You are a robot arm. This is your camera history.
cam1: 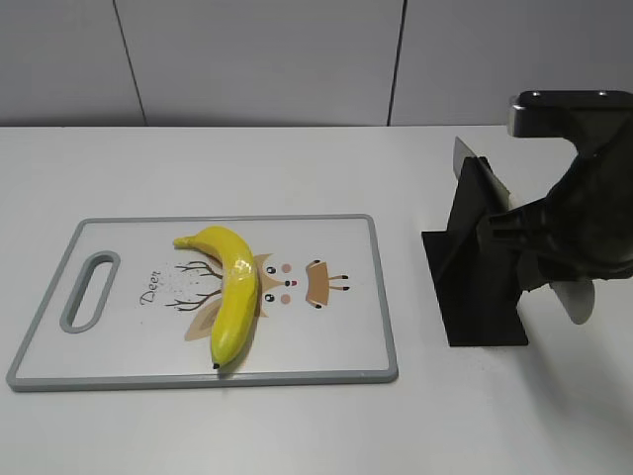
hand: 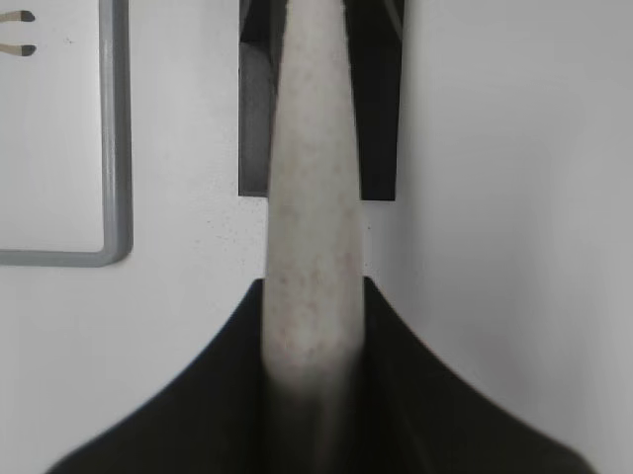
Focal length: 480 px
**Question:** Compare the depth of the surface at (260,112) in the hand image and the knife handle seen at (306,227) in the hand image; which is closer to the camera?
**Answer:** the knife handle seen at (306,227) in the hand image

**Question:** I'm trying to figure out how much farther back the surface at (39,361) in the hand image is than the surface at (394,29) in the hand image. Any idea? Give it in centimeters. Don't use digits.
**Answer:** five centimetres

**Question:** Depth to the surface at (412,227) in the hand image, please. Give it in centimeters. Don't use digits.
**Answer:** twenty-four centimetres

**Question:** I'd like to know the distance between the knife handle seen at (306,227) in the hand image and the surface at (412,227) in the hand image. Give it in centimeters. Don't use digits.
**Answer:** seventeen centimetres

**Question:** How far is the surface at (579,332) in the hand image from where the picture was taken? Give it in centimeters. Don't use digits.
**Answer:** twenty-five centimetres

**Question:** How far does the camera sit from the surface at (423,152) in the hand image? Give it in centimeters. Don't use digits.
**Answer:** twenty-four centimetres

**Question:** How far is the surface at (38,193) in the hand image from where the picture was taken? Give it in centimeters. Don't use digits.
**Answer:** twenty-four centimetres

